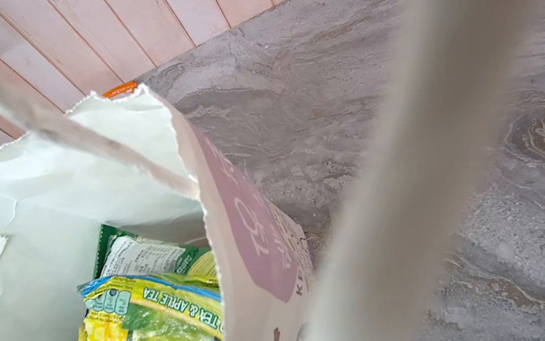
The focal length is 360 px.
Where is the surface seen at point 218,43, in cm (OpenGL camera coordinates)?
(-8.9, 18.7, -56.7)

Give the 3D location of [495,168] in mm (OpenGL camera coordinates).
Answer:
(196, 1, -343)

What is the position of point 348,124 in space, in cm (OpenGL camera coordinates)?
(8.2, 4.8, -41.8)

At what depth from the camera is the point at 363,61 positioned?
0.448m

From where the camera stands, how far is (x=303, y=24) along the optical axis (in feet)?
1.680

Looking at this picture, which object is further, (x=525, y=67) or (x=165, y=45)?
(x=165, y=45)

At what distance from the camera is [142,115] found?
0.488ft

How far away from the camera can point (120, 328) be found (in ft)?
0.640

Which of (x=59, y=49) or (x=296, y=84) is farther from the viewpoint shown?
(x=59, y=49)

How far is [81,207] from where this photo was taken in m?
0.228

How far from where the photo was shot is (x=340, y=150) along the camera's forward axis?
0.407 metres

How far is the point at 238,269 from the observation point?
0.099 metres

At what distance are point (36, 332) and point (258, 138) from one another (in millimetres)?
308

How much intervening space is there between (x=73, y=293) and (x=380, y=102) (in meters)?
0.350

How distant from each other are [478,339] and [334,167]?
0.624 feet

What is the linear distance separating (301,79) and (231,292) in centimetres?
40.8

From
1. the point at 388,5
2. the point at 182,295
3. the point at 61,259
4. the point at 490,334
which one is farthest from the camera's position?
the point at 388,5

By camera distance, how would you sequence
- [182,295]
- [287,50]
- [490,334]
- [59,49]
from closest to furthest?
[182,295], [490,334], [287,50], [59,49]

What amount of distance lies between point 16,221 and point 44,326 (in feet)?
0.235

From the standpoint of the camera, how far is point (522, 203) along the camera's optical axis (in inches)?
12.75

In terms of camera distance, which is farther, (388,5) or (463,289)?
(388,5)

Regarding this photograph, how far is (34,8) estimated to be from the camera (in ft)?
1.624
